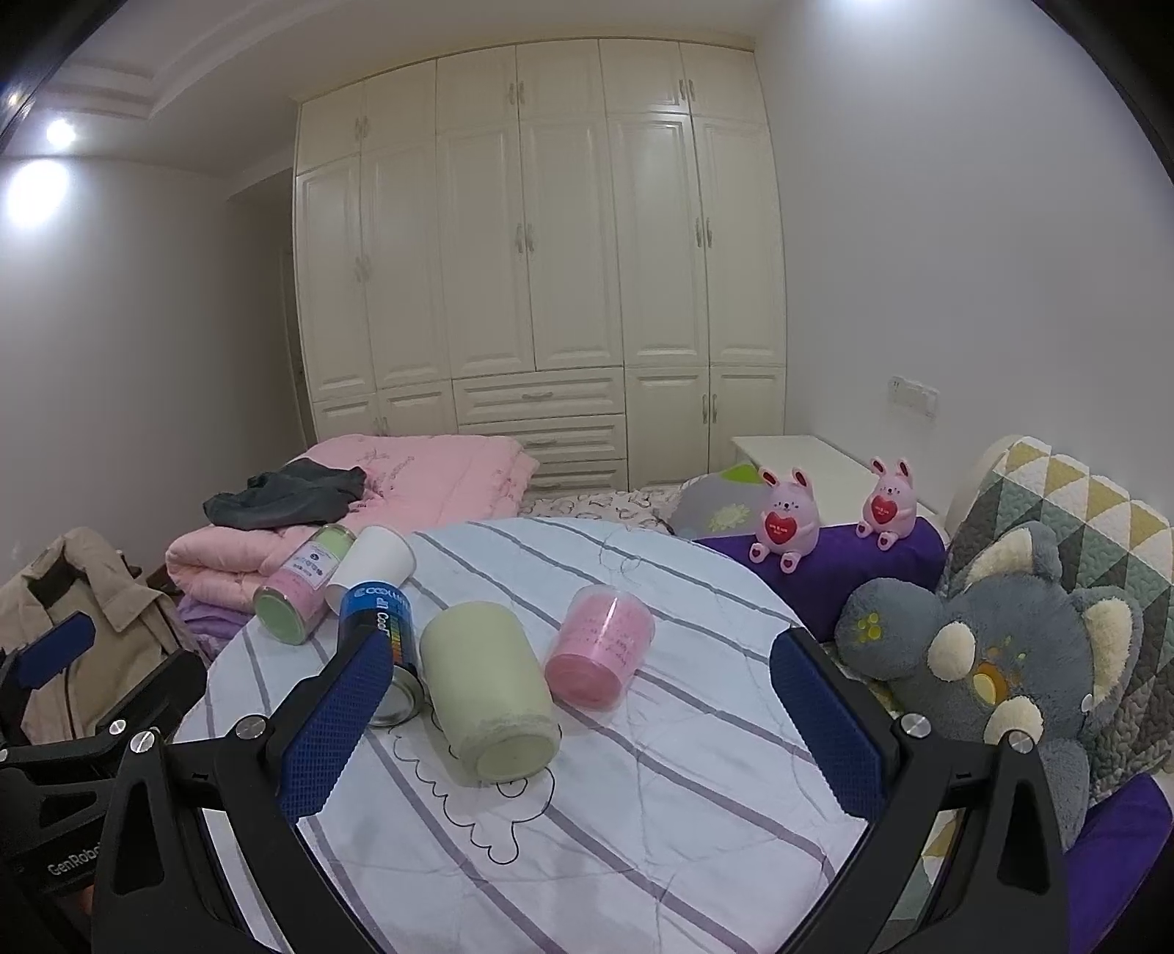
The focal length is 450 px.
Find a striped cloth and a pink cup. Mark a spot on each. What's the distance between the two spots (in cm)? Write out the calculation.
Striped cloth: at (682, 820), depth ~ 19.9 cm
Pink cup: at (605, 634), depth ~ 28.8 cm
Difference across the image ~ 9.6 cm
Depth difference = 28.8 - 19.9 = 8.9 cm
Total distance = sqrt(difference across the image**2 + depth difference**2) = sqrt(9.6**2 + 8.9**2) = 13.1 cm
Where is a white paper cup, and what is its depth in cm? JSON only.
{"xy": [381, 555], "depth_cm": 39.6}
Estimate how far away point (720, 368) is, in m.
1.940
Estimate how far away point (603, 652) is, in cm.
27.6
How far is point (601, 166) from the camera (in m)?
1.578
